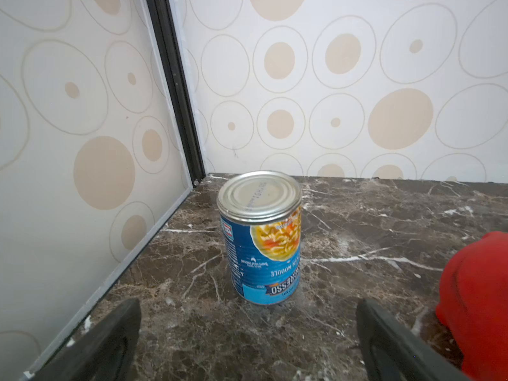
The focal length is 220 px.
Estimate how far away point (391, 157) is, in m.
0.44
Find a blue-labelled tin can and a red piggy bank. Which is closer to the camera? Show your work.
Blue-labelled tin can: pixel (259, 198), depth: about 20.7 cm
Red piggy bank: pixel (497, 307), depth: about 12.9 cm
Depths: 12.9 < 20.7
Answer: red piggy bank
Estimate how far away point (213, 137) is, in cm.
52.4
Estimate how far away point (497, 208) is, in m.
0.32
